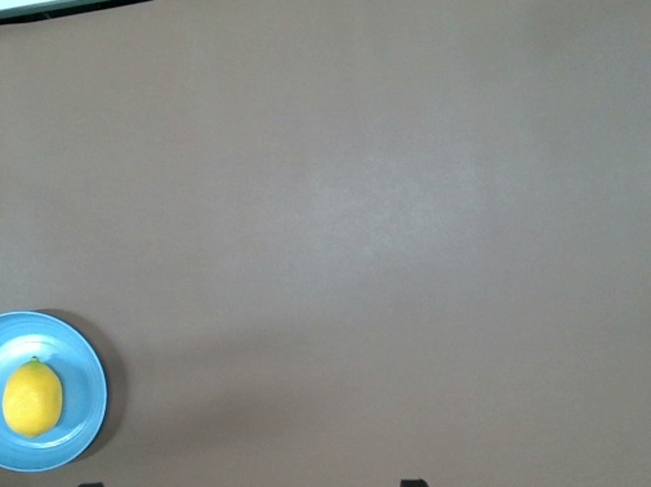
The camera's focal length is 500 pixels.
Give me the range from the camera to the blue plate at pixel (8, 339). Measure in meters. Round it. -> 0.61 m
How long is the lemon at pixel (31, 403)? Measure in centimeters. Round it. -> 9 cm
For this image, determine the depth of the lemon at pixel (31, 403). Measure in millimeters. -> 564 mm
